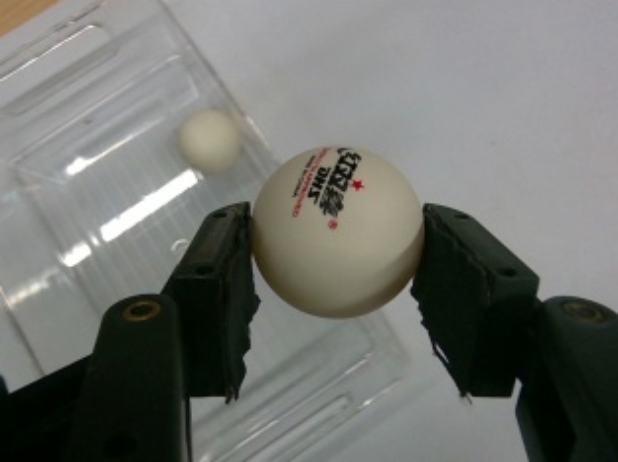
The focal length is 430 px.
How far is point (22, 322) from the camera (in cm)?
28.6
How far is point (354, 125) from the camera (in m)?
0.295
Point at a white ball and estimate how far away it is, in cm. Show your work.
Location: (210, 135)
Edges: (210, 109), (210, 172)
Apparent size = 172 - 109 = 63 px
True size ≈ 3.8 cm
Distance from the camera = focal length × true size / apparent size = 430 × 3.8 / 63 = 25.9 cm
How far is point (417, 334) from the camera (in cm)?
27.7
